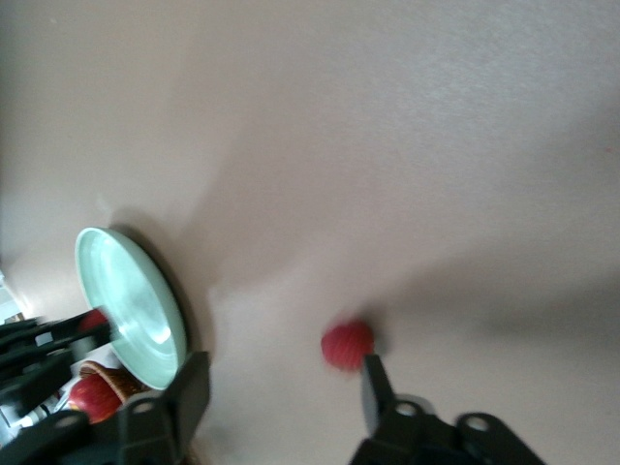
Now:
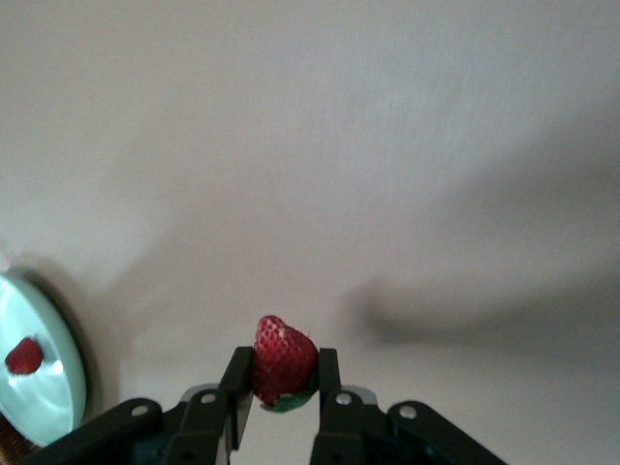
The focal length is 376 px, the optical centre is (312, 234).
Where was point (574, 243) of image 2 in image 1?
out of view
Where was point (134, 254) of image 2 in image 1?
[210, 183]
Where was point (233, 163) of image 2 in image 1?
[301, 43]
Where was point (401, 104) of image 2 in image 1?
out of view
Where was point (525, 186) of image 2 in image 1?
out of view
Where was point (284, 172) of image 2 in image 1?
[361, 34]
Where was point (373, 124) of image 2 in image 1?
out of view
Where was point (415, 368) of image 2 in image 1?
[555, 253]
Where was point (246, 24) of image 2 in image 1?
out of view
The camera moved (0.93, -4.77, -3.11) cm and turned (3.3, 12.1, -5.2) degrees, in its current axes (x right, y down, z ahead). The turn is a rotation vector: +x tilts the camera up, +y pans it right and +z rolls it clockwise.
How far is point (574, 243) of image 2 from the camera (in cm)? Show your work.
In image 1: out of view, so can't triangulate
Depth: about 15.4 cm
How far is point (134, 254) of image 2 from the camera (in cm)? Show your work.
In image 1: (210, 183)
Lens distortion: small
With the camera's turn undone = (210, 183) rotated by (-3.3, -12.1, 5.2) degrees = (124, 188)
Shift in y = 188 - 254 = -66 px
Pixels from centre = 188 - 234 = -46 px
Depth = (focal length * move down - pixels from centre * move ahead) / shift = (376 * (-4.77) - (-46) * (-3.11)) / (-66) = (-1793.52 - 143.06) / (-66) = -1936.58 / (-66) = 29.3 cm
